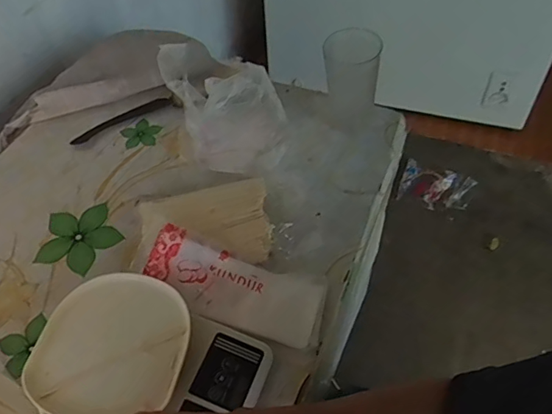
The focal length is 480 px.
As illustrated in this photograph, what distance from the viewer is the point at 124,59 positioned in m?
0.80

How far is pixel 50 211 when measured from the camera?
65.1 cm

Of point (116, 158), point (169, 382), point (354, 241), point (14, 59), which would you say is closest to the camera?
point (169, 382)

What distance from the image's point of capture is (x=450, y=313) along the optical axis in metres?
1.32

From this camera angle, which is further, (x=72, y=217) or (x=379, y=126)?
(x=379, y=126)

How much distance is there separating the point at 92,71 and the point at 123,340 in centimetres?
47.5

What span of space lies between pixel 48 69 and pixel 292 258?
2.332 feet

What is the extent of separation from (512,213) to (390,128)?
2.755ft

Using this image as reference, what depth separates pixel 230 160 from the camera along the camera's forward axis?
0.67 metres

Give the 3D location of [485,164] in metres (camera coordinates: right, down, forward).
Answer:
(0.610, -0.123, 1.413)

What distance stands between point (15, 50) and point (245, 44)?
2.830 ft

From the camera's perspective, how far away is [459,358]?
1.29 m

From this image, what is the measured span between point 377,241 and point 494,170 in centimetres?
62.8

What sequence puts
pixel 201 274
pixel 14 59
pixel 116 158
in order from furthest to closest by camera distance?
pixel 14 59 > pixel 116 158 > pixel 201 274

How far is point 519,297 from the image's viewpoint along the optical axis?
1.29m

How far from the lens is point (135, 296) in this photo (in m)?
0.52

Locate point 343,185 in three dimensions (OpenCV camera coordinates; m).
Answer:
(0.091, -0.029, 0.658)

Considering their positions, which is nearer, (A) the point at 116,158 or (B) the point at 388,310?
(A) the point at 116,158

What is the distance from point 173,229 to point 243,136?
0.16m

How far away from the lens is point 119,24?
3.680 ft

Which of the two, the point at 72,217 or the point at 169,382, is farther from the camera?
the point at 72,217

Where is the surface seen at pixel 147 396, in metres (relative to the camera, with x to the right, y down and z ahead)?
(-0.124, 0.183, 0.468)

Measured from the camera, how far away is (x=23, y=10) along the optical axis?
2.901 ft
